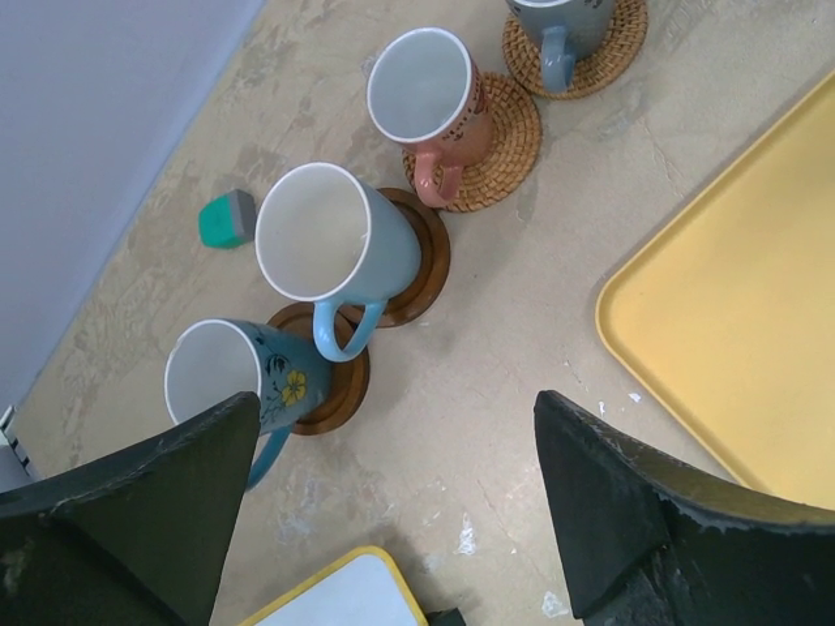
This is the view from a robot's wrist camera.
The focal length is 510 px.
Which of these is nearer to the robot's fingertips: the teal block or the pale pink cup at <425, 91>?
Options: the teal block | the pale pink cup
the pale pink cup
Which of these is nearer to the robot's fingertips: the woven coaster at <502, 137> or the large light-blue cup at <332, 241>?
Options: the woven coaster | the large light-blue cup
the large light-blue cup
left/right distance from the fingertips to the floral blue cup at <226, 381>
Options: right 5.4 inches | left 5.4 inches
left 5.4 inches
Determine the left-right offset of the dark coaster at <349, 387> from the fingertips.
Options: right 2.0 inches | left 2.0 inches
left 2.0 inches
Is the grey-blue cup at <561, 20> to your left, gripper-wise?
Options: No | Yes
No
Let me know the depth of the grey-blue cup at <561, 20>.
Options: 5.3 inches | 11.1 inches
11.1 inches
